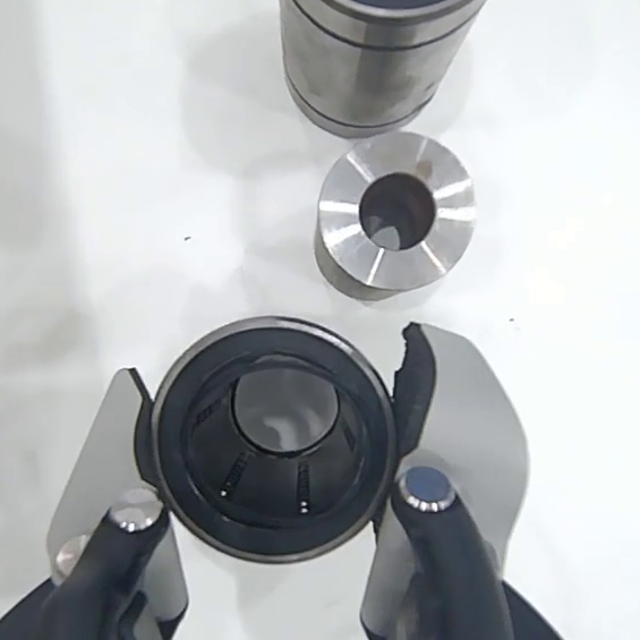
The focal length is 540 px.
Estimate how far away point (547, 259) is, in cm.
17.6
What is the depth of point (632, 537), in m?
0.18
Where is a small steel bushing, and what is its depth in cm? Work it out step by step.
Pixel: (394, 218)
Endpoints: (317, 225), (473, 199)
Size in pixels = sqrt((473 - 317)**2 + (225 - 199)**2) = 158 px
True size ~ 3.8 cm
Distance from the camera = focal length * true size / size in pixels = 540 * 3.8 / 158 = 13.0 cm
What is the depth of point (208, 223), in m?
0.18
